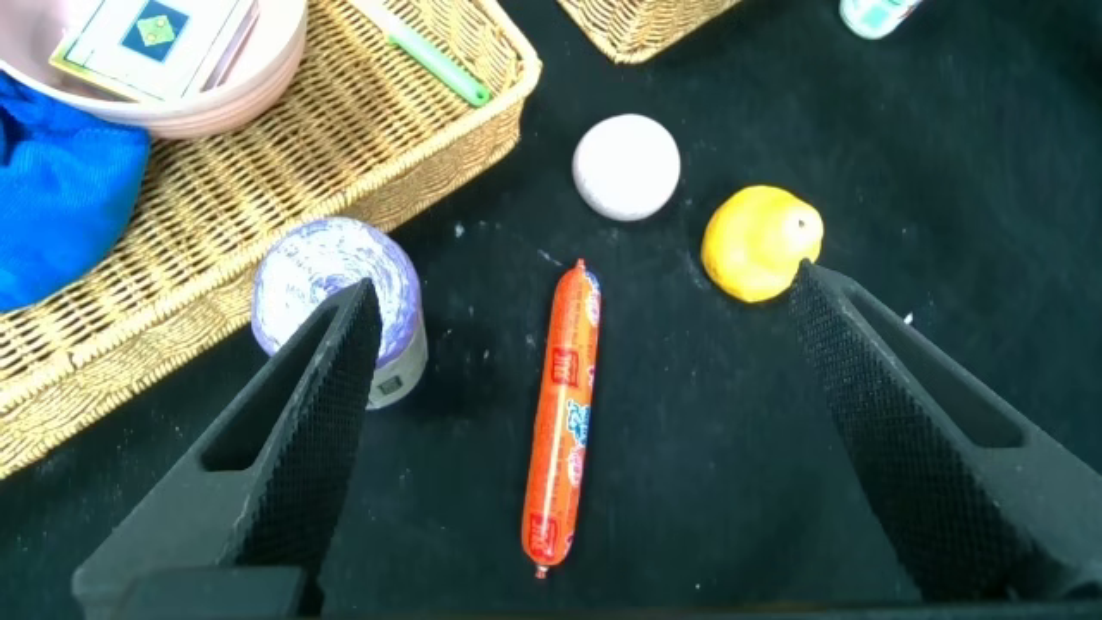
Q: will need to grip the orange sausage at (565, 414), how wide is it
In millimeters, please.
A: 29 millimeters
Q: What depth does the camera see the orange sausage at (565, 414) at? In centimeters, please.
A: 30.2 centimeters
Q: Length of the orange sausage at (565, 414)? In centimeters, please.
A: 17.5 centimeters
